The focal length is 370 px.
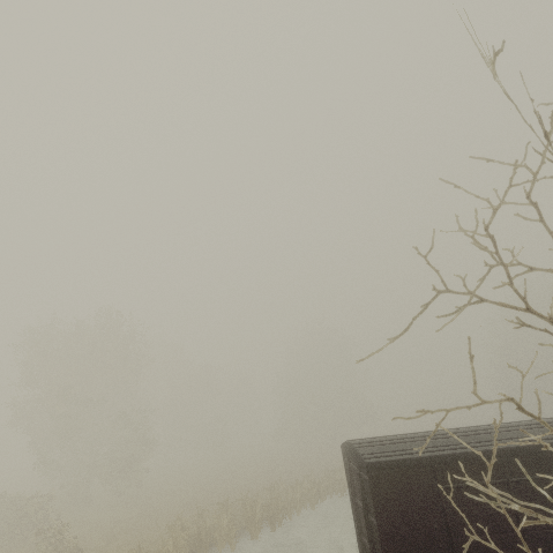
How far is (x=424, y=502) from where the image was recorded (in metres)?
7.24

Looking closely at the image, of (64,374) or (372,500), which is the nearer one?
(372,500)

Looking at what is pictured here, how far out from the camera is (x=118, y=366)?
33540 mm

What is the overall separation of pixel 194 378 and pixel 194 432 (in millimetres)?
8776

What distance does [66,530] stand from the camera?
17804 millimetres

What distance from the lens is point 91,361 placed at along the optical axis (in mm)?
31233

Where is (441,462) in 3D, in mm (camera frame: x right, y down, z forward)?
(3277, 3825, 7453)

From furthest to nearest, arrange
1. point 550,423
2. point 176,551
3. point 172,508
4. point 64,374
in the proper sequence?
point 64,374
point 172,508
point 176,551
point 550,423

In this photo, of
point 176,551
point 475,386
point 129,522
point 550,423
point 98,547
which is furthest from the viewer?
point 129,522

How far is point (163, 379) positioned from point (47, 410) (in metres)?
23.8

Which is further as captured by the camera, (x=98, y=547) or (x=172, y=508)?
(x=172, y=508)

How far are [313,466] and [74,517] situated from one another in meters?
22.3

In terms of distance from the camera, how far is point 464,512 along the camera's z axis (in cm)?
719

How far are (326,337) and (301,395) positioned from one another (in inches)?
386

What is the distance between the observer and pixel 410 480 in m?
7.38

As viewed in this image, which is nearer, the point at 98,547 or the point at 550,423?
the point at 550,423

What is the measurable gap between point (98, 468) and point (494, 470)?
105 ft

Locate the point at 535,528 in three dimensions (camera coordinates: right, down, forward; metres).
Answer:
(4.87, 4.87, 7.10)

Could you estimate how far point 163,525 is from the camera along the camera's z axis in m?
21.3

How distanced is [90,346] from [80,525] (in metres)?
14.4
